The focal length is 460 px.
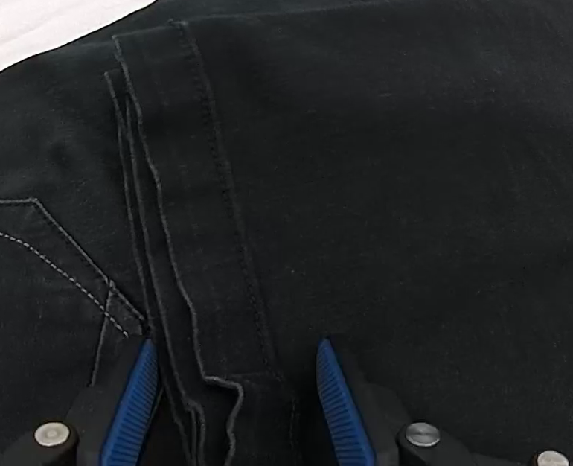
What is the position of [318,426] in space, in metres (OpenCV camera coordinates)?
(0.009, 0.051, 0.112)

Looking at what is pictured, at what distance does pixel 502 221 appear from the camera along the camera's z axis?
0.442ft

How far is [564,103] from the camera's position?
0.495 feet

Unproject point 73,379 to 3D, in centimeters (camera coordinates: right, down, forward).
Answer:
(-6.1, 4.3, 11.7)

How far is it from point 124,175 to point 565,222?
148mm

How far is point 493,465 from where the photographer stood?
0.071 metres

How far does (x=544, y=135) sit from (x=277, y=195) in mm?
102

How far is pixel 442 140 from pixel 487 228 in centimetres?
3.2

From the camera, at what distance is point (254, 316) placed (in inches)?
4.77

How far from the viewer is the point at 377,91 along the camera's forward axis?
145mm

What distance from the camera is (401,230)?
0.432 feet

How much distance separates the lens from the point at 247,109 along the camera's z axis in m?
0.142

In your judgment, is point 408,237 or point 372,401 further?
point 408,237

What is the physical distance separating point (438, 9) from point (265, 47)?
7.6 centimetres

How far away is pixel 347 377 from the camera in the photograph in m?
0.096

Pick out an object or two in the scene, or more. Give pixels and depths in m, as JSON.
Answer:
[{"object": "pants", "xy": [384, 178], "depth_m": 0.137}]

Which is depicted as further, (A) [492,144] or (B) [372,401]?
(A) [492,144]
